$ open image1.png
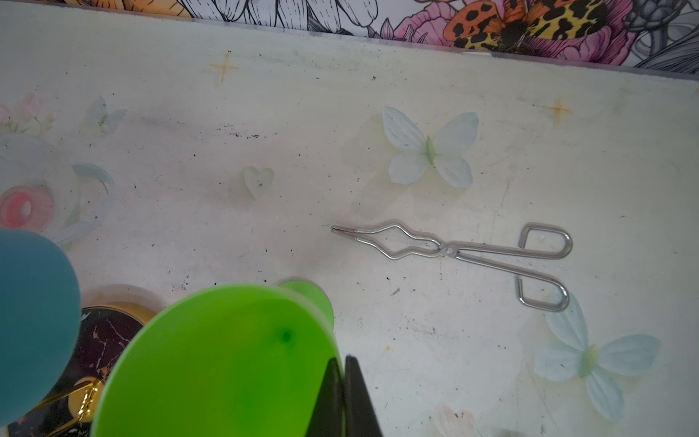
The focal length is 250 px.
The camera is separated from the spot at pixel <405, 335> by 23.8 cm.
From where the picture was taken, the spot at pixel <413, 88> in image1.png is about 27.4 cm away.
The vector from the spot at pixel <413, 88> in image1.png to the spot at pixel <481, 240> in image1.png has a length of 17.2 cm.
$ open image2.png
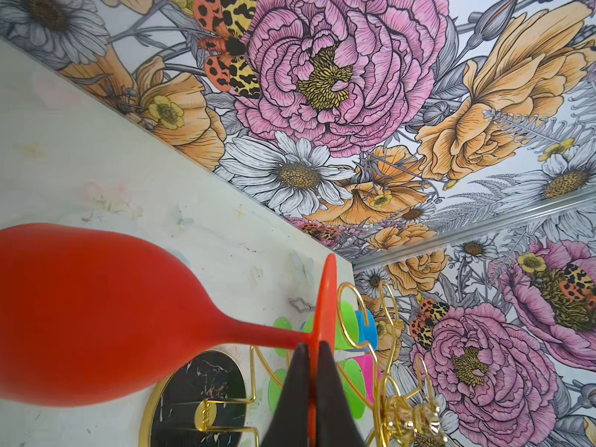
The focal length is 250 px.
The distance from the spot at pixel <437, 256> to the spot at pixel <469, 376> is 35.1 cm.
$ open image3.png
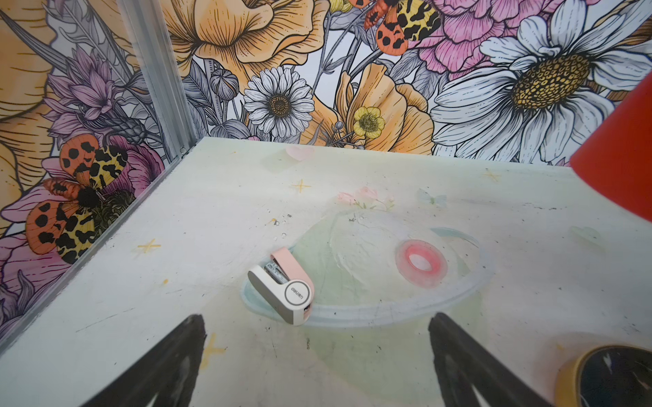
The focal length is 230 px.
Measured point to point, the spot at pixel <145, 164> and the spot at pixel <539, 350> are 54.2 cm apart.
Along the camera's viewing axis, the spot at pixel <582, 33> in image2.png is 35.6 cm out.
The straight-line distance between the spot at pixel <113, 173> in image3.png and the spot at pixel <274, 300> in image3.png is 30.5 cm.
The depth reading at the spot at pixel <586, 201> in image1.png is 25.0 cm.
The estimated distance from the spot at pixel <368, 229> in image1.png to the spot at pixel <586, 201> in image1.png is 22.4 cm.
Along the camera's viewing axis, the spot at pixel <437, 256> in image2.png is 88.9 cm out.
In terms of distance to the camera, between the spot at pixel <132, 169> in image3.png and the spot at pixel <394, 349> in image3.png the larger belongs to the spot at pixel <132, 169> in image3.png.
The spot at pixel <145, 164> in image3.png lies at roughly 37.6 cm from the camera.
